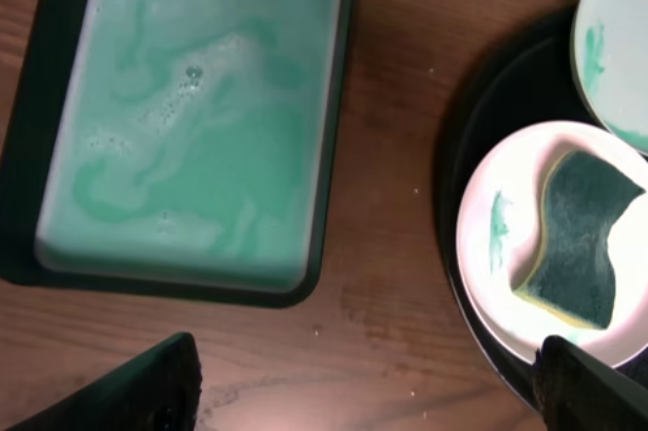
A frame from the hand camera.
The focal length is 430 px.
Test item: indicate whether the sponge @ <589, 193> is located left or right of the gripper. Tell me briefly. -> The sponge @ <589, 193> is positioned to the gripper's right.
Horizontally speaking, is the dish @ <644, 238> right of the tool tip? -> yes
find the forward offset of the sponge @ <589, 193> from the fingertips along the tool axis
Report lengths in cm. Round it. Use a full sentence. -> Only counting the approach direction, the sponge @ <589, 193> is forward of the fingertip plane by 20 centimetres.
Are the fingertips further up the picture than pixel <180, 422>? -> Yes.
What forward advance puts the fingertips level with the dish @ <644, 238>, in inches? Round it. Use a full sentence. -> The remaining forward travel before the fingers are even with the dish @ <644, 238> is 9 inches.
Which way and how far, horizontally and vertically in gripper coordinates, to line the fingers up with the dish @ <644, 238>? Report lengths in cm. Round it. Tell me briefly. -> Shift 22 centimetres right and 10 centimetres down.
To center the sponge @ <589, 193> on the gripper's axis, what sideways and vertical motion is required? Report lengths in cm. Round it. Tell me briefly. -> It's 16 centimetres right and 5 centimetres down.
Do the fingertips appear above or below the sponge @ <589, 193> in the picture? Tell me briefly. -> The fingertips appear below the sponge @ <589, 193> in the picture.
